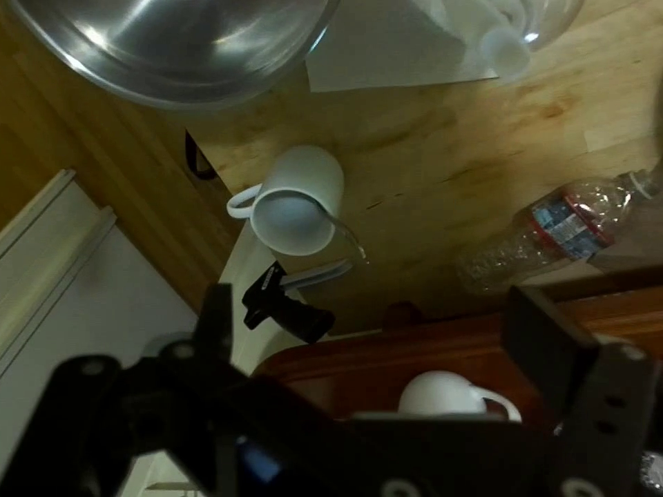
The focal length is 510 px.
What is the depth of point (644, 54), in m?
0.40
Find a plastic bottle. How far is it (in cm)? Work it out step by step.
Position in the image: (574, 225)
Edge pixels: (539, 198), (574, 262)
Size in pixels = sqrt((574 - 539)**2 + (262 - 198)**2) = 73 px
Actual size ~ 7.1 cm
Distance = focal length * actual size / size in pixels = 510 * 7.1 / 73 = 49.6 cm
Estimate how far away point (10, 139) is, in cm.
184.1
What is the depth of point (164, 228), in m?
1.94
